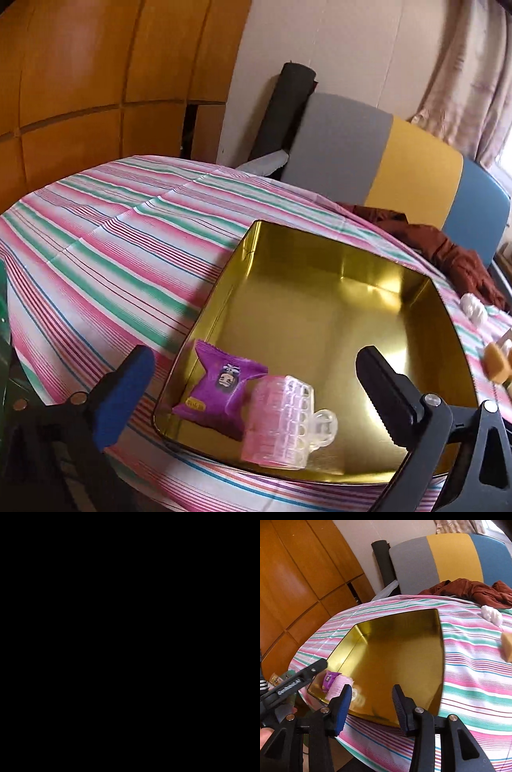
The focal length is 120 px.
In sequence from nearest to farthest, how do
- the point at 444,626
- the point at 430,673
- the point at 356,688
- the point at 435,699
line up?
the point at 435,699, the point at 430,673, the point at 356,688, the point at 444,626

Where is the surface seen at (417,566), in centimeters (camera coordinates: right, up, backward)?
(27.7, 65.3, -79.7)

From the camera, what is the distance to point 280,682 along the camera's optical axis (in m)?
0.309

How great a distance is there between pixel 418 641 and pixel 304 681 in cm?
25.7

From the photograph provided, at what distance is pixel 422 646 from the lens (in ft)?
0.896

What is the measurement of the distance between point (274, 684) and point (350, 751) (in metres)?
0.396

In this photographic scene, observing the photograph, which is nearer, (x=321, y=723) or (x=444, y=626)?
(x=321, y=723)

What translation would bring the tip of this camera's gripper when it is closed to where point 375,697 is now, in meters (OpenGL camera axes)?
(-0.004, -0.054, -0.092)

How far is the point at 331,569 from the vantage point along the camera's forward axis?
0.899 meters

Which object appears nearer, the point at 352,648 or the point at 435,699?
the point at 435,699

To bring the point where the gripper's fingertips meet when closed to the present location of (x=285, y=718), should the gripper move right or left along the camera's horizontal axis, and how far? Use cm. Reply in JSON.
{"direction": "left", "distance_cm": 5.3}

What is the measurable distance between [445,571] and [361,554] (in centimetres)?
99.4

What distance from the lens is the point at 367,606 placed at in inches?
25.43

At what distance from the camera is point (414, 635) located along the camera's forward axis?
12.32 inches

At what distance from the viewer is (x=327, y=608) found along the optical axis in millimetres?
926

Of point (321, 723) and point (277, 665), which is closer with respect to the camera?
point (321, 723)

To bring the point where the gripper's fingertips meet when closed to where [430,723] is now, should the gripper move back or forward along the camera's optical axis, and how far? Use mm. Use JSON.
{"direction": "back", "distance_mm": 63}

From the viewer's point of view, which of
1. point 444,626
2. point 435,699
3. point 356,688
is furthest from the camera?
point 444,626

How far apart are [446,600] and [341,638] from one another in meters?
0.454

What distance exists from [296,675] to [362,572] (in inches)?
59.21

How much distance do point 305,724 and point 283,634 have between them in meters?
0.882

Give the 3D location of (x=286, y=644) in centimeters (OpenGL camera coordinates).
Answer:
(-70.5, 2.4, -63.3)

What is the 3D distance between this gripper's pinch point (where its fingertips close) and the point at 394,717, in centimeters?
9.3

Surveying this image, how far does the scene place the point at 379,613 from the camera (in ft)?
1.694

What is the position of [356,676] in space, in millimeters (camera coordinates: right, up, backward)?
(-73, -75, -279)

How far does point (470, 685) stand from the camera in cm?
15.7

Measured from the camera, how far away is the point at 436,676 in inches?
7.99
